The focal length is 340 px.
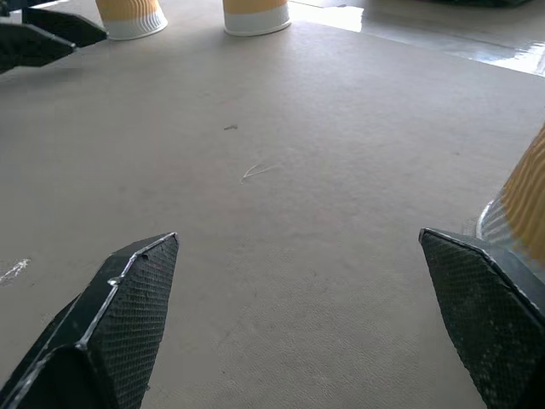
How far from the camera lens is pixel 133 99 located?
0.868ft

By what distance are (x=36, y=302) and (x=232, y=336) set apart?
0.287 ft

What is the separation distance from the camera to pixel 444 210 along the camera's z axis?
0.498 feet

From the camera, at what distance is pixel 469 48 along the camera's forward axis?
0.27 meters

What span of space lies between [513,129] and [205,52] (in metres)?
0.26

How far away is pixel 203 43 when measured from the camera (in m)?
0.34

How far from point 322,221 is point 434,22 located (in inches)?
11.05

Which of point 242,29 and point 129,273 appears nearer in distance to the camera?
point 129,273

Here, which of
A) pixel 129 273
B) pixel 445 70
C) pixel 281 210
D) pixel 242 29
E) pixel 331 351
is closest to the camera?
pixel 129 273

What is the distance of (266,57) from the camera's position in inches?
11.54

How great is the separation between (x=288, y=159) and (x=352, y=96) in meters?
0.08

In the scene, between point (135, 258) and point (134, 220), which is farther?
point (134, 220)

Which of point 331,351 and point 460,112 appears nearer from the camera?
point 331,351

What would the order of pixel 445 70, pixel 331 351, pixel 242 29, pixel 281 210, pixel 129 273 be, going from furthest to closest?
1. pixel 242 29
2. pixel 445 70
3. pixel 281 210
4. pixel 331 351
5. pixel 129 273

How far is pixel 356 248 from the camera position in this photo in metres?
0.14

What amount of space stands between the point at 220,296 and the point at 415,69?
22.2cm

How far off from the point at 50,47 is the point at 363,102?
0.26 meters

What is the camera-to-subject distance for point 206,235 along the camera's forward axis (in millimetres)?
158

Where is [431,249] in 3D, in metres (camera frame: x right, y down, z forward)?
(0.046, 0.013, 0.095)

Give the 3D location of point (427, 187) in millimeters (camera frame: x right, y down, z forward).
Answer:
(77, -8, 163)

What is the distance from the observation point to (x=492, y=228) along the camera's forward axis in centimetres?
12.0

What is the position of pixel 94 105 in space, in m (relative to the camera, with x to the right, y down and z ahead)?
(-0.136, -0.078, 0.264)

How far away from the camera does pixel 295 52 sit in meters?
0.30
